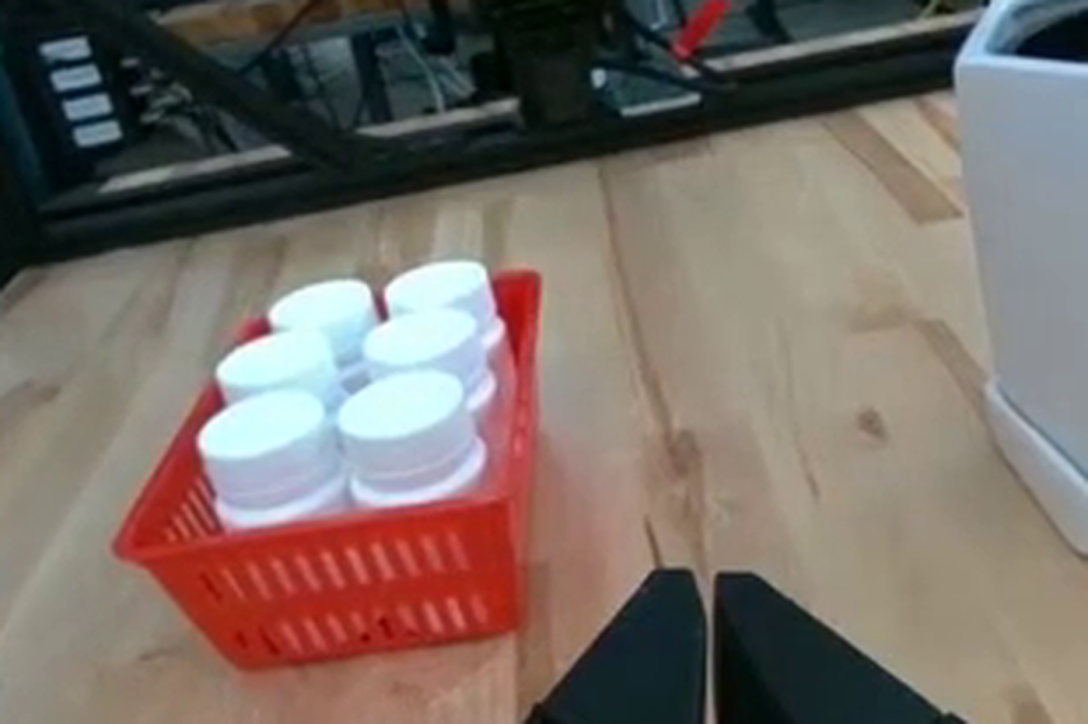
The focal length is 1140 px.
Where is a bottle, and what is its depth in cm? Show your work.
Location: (411, 442)
Opposite edges: (343, 450), (474, 427)
Apparent size = sqrt((474 - 343)^2 + (450 - 427)^2) = 133 px
Real size: about 3.5 cm
Distance = focal length * real size / apparent size = 1140 * 3.5 / 133 = 30.0 cm
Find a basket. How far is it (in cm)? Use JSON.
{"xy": [365, 582], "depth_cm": 31.5}
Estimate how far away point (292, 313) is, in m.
0.373
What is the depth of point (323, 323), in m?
0.366
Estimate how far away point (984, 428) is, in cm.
38.7
